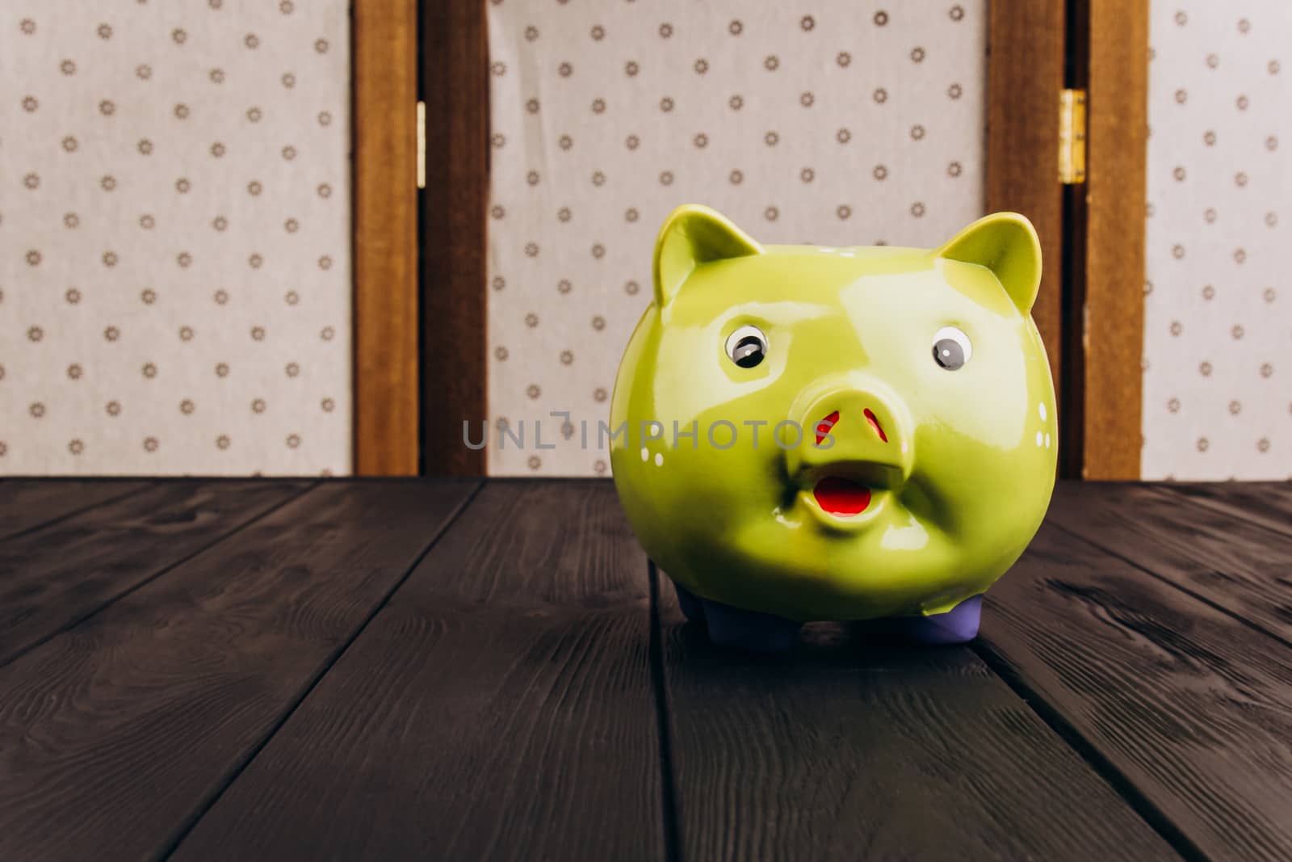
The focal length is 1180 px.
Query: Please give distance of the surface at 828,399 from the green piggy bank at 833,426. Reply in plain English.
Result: About 0.009 m, straight-line.
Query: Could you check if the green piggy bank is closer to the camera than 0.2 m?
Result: No.
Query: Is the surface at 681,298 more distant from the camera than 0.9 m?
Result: No.
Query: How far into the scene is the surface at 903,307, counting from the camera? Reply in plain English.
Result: Somewhere near 0.370 m.
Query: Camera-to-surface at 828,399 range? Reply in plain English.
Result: About 0.350 m from the camera.
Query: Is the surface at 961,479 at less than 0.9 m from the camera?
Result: Yes.
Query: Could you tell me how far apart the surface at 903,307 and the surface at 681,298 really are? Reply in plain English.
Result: Around 0.073 m.
